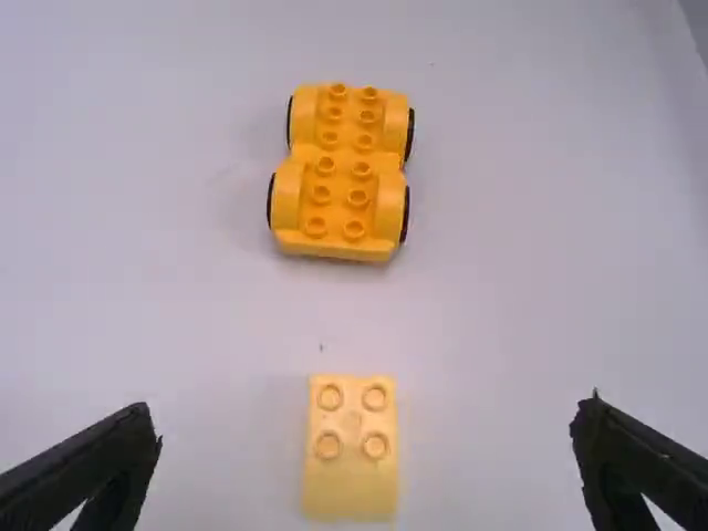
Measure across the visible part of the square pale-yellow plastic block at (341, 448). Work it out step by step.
Actual size ≈ 3.0 cm
Opposite edges: (306, 448), (397, 448)
Size in the image = 397 - 306 = 91 px
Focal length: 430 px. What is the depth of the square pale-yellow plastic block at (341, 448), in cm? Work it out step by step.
Depth = focal length * actual size / size in the image = 430 * 3.0 / 91 = 14.2 cm
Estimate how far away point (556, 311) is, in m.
0.194
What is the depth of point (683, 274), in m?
0.206
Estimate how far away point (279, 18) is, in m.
0.272
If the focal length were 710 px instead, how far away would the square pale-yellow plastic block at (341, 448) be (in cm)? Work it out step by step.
Depth = focal length * actual size / size in the image = 710 * 3.0 / 91 = 23.4 cm
